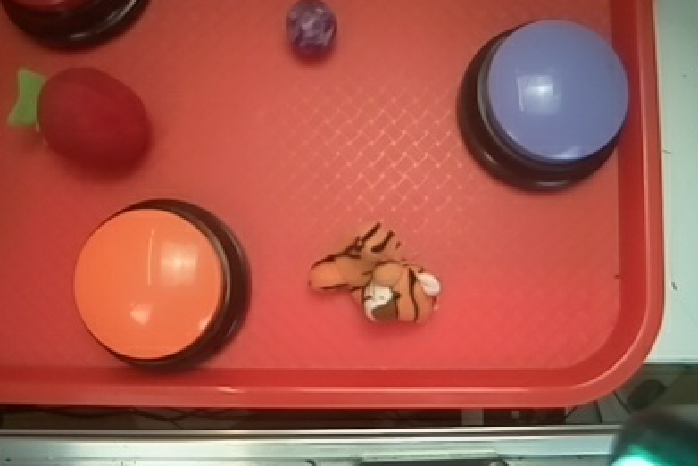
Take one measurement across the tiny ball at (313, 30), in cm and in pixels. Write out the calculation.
Actual size ≈ 2.5 cm
Edges: (286, 30), (336, 30)
Apparent size = 336 - 286 = 50 px
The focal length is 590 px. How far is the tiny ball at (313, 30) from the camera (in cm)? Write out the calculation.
Distance from the camera = focal length · actual size / apparent size = 590 · 2.5 / 50 = 29.5 cm
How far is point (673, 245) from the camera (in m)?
0.311
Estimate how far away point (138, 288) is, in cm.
27.2
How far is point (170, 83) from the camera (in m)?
0.309
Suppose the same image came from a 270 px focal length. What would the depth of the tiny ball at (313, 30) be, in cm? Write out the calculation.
Distance from the camera = focal length · actual size / apparent size = 270 · 2.5 / 50 = 13.5 cm
